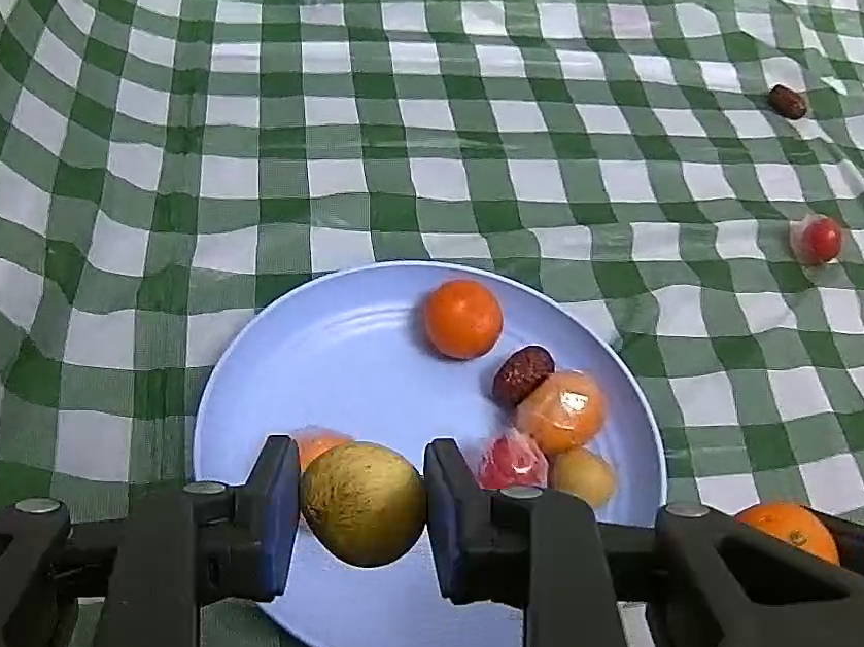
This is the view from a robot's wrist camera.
- Ranking the objects by how close they appear to the image's bottom edge, closest first, does the small wrapped red fruit near (x=815, y=239) rank above the dark red date near (x=523, y=374)?
= no
- For the bare mandarin near (x=464, y=319) and the dull yellow-green round fruit near (x=364, y=502) to be equally far from the camera by moving only the bare mandarin near (x=464, y=319), should the bare mandarin near (x=464, y=319) go toward the camera or away from the camera?
= toward the camera
- For a person standing where the camera is and facing the same way, which hand, left or right, is nearer to the loose date near (x=787, y=100)?
= right
- If something were placed exactly halfway between the loose date near (x=787, y=100) and the bare mandarin near (x=464, y=319), would it appear to the left of the loose date near (x=787, y=100)?
= yes
- A person facing the same way as the camera: which side of the small wrapped red fruit near (x=815, y=239) is the bare mandarin near (x=464, y=319) on for them, left or right?
= left
- If the gripper is at the image centre, which way, right or left, must it move in the image to get away from the small wrapped red fruit near (x=815, y=239)?
= left
